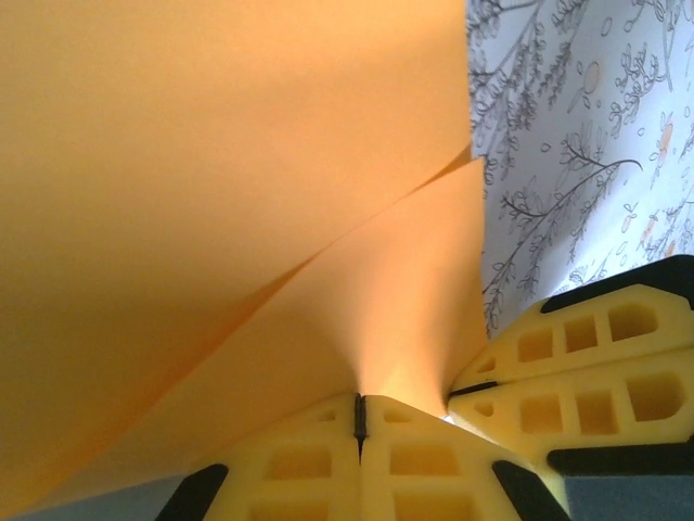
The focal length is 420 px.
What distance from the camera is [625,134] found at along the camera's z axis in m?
0.154

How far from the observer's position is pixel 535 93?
0.106m

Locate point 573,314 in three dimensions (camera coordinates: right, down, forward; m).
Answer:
(0.059, 0.014, 0.112)

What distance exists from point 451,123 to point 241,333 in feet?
0.192

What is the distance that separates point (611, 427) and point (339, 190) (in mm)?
76

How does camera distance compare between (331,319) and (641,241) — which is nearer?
(331,319)

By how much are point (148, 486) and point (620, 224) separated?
0.196 metres

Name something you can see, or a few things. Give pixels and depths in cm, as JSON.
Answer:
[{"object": "paper", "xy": [217, 195], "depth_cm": 5.7}]

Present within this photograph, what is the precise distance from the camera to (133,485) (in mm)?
61

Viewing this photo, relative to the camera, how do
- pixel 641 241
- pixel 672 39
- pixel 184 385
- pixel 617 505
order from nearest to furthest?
pixel 184 385, pixel 617 505, pixel 672 39, pixel 641 241

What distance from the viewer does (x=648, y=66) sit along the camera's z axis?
0.149 meters

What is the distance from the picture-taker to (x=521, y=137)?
10.8 centimetres

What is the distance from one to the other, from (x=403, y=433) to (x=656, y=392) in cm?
5.7

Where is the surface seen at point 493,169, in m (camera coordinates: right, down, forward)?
(0.035, -0.022, 0.104)

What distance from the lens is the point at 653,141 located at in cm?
17.7

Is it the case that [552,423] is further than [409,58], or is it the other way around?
[552,423]

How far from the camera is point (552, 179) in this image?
0.415 ft

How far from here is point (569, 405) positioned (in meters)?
0.095
